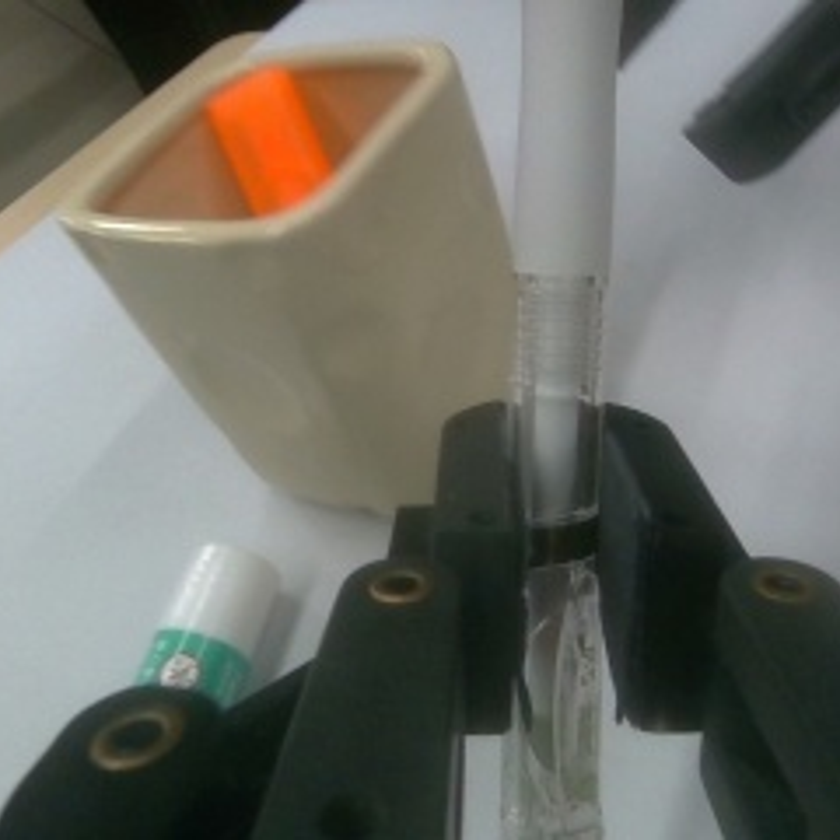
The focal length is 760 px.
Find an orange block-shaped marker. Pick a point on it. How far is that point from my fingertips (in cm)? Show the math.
Where the fingertips would meet: at (546, 463), depth ≈ 11.2 cm
Orange block-shaped marker: at (257, 110), depth ≈ 19.9 cm
Forward = object depth - fingertip depth = 19.9 - 11.2 = 8.7 cm
Right of the fingertips ≈ -6.8 cm
Down from the fingertips ≈ -8.8 cm
Distance = √(forward² + right² + down²) = √(8.7² + (-6.8)² + (-8.8)²) = 14.1 cm
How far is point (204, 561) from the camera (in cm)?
20.4
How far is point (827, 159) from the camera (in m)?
0.294
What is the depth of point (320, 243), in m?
0.147
